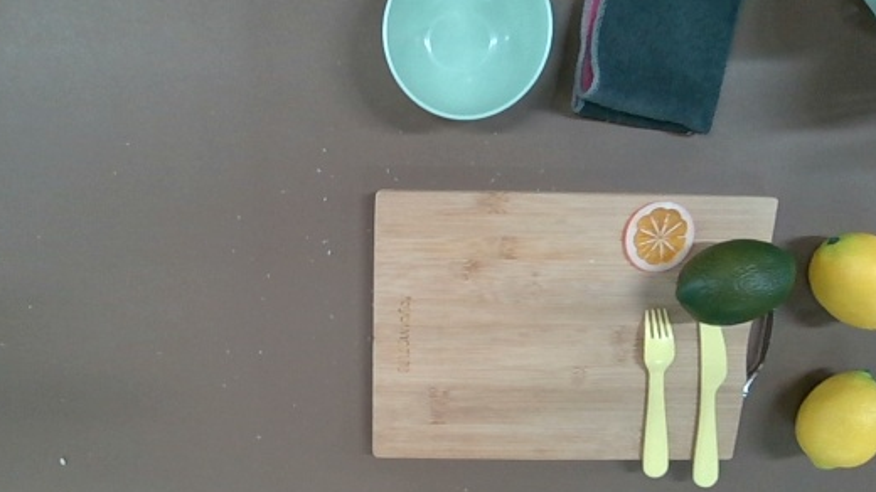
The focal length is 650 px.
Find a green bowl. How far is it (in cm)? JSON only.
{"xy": [467, 14], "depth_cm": 48.8}
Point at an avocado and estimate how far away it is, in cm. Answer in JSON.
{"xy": [733, 280], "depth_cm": 48.5}
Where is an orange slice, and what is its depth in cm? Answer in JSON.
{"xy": [659, 235], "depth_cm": 52.9}
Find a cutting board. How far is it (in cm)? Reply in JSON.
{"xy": [509, 297], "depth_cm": 54.8}
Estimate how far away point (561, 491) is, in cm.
61.2
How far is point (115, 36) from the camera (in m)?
0.510
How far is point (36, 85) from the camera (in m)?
0.521
